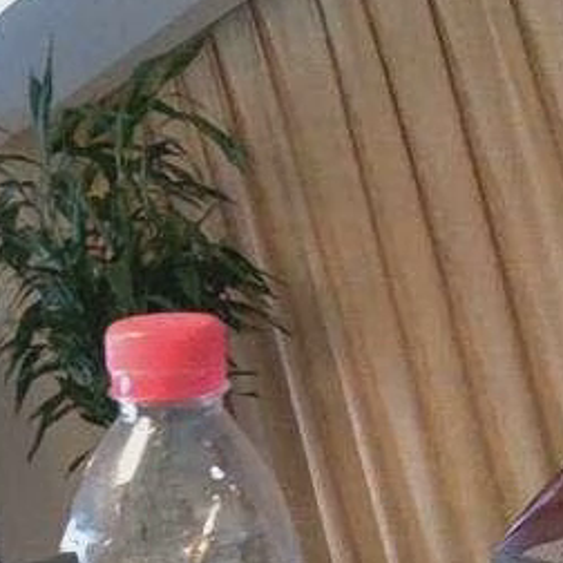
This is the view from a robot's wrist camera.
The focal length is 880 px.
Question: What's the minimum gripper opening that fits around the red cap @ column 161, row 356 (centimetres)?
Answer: Looks like 3.0 centimetres.

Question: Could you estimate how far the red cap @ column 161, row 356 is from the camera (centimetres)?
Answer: 21.6 centimetres from the camera.

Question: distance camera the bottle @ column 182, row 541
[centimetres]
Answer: 22.7 centimetres, roughly.

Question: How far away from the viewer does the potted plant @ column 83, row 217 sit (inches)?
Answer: 81.1 inches, roughly.

